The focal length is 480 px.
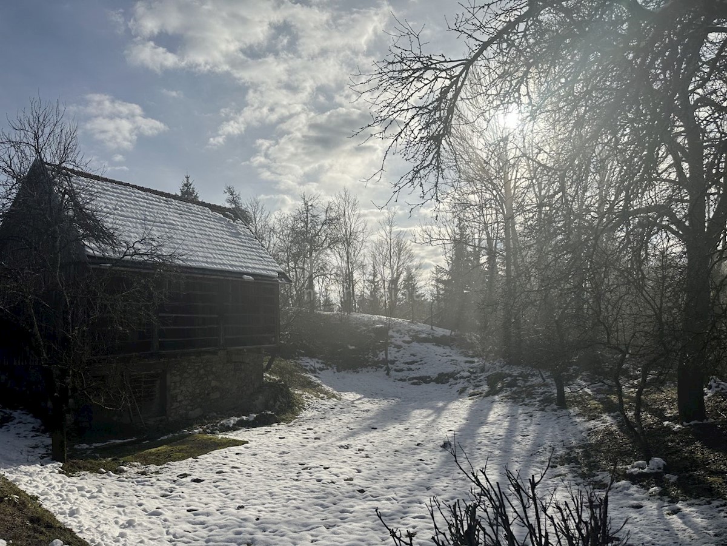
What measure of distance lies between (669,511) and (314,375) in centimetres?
1912

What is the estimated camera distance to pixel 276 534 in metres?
6.99

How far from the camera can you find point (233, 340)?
16641 mm

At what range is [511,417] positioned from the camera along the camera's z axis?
14.6 m

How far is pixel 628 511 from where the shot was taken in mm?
6816

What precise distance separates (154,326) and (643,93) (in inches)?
511

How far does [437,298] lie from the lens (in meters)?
44.1

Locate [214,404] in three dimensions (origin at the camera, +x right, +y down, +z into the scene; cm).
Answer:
(-507, 445, 1623)

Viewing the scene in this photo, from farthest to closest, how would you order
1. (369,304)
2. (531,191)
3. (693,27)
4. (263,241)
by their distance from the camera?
(369,304)
(263,241)
(531,191)
(693,27)

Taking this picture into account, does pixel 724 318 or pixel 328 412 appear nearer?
pixel 724 318

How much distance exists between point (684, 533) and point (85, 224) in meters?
12.0

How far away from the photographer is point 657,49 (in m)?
5.46

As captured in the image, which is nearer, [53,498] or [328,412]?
[53,498]

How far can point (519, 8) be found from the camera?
5672 millimetres

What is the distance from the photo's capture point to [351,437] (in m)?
13.5

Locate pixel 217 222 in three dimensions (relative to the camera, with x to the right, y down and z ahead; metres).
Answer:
(-5.78, -2.00, 18.89)

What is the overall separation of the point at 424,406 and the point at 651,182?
48.2 feet

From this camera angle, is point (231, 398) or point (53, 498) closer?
point (53, 498)

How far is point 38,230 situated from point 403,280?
128 feet

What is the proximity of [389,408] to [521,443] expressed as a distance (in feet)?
26.1

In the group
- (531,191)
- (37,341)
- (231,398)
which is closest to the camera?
(531,191)

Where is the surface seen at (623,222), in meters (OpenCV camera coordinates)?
(3.27, -0.64, 6.02)

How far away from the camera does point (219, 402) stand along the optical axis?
16453 millimetres
